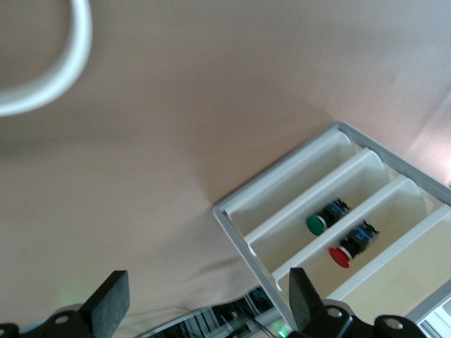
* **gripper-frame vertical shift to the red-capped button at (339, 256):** down by 3.7 inches
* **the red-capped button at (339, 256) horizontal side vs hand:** right
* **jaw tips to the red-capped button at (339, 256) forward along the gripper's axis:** 10.1 inches
